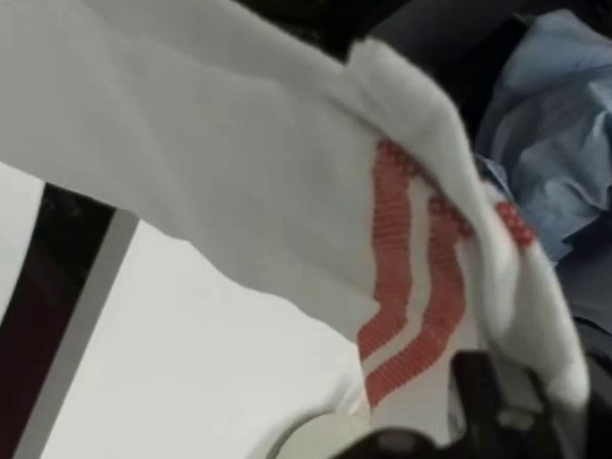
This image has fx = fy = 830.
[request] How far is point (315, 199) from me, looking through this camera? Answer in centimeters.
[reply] 18.7 centimetres
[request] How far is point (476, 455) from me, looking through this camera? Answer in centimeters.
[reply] 11.7 centimetres
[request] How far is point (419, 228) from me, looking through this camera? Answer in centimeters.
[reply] 17.5 centimetres
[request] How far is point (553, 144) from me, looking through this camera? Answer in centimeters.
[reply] 75.3 centimetres
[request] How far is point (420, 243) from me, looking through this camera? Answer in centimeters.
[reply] 17.6 centimetres
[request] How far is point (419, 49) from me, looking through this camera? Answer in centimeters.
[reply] 82.7 centimetres
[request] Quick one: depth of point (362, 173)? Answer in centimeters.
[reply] 17.9 centimetres
